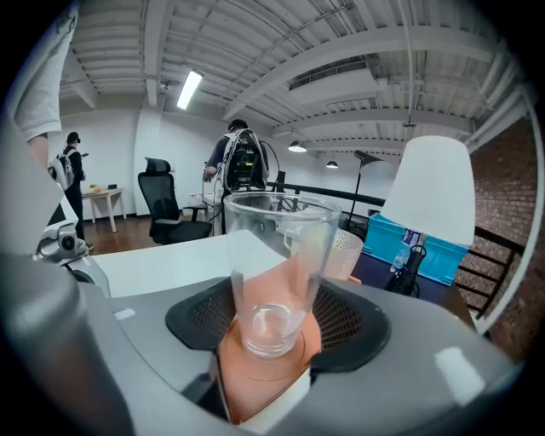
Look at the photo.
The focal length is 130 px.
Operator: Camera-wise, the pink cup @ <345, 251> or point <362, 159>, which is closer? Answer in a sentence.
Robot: That's the pink cup @ <345, 251>.
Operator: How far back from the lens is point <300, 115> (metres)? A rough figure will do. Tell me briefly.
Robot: Somewhere near 3.1 m.
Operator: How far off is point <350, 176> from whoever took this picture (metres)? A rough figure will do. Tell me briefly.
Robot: Maybe 4.5 m.
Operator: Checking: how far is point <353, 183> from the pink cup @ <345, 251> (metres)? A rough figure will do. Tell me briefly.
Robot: About 5.5 m apart.
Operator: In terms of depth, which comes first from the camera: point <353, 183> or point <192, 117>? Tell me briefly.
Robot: Point <192, 117>, by the look of it.
